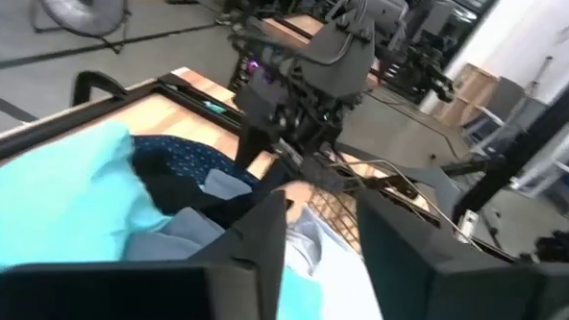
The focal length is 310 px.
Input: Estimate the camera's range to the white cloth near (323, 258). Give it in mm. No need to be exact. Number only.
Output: 436
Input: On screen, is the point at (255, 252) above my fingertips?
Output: no
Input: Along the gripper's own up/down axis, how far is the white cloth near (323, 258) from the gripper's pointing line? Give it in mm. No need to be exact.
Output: down: 237
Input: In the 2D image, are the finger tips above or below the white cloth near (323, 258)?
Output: above
